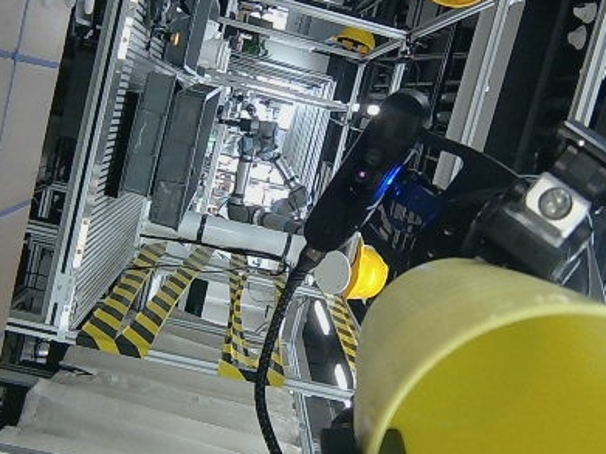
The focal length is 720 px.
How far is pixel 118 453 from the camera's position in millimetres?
1684

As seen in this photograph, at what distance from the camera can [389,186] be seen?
1.135ft

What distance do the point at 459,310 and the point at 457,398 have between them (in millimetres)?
59

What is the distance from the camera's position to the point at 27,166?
119.1cm

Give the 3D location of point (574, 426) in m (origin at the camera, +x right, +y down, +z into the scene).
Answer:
(0.072, 0.053, 0.191)

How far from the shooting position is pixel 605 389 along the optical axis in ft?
0.595

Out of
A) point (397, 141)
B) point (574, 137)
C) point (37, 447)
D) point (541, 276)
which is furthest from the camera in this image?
point (37, 447)

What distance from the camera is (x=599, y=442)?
0.187m

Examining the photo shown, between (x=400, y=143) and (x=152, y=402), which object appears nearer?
(x=400, y=143)

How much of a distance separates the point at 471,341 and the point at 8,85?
94.1cm

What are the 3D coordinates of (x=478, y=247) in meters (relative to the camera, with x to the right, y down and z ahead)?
(0.059, 0.007, 0.242)

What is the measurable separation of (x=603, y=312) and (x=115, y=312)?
2.077 m

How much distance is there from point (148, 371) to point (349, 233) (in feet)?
5.768

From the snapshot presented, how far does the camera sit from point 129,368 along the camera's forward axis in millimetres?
1974

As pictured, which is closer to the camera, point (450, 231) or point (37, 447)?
point (450, 231)

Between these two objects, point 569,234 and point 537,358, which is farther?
point 569,234

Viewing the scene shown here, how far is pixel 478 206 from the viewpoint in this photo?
29.5cm

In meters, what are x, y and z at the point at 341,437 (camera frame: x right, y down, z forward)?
(0.008, 0.044, 0.152)

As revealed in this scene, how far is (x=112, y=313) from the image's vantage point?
2111mm

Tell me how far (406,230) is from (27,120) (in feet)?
3.105

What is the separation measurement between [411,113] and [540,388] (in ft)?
0.557

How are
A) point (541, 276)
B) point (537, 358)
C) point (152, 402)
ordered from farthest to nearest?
point (152, 402) > point (541, 276) > point (537, 358)

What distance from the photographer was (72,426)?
5.555ft
